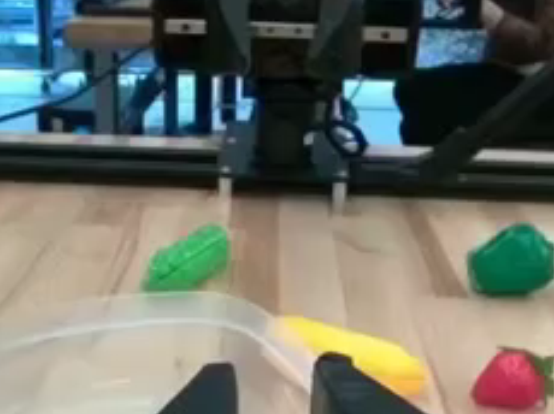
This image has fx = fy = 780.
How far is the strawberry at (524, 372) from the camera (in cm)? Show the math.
Actual size ≈ 3.1 cm
Edges: (519, 408), (528, 351)
Apparent size = √((528 - 519)² + (408 - 351)²) = 58 px
Depth = focal length · actual size / apparent size = 780 · 3.1 / 58 = 41.7 cm
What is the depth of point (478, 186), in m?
0.74
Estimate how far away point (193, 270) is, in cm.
55.4
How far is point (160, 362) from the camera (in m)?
0.43
